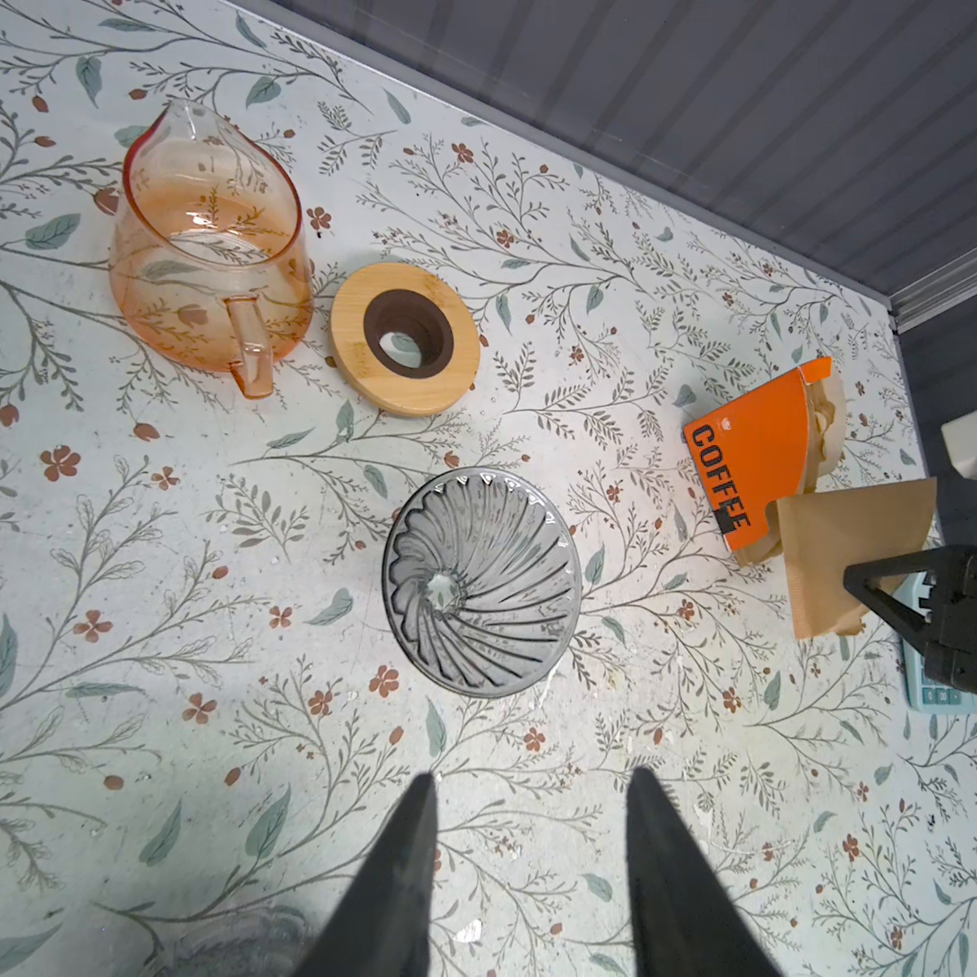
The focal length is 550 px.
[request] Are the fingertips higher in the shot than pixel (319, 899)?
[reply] Yes.
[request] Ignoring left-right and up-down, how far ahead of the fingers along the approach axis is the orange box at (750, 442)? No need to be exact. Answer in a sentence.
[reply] The orange box lies ahead of the gripper tips, along the gripper axis, by 348 millimeters.
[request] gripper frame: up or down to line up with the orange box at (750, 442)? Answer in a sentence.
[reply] In the gripper's own frame, pointing straight at the orange box at (750, 442) requires the gripper to move down.
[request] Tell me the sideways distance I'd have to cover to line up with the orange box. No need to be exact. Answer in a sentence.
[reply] The TCP must translate sideways to align with the orange box, by 182 millimeters right.
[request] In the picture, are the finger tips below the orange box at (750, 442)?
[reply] Yes.
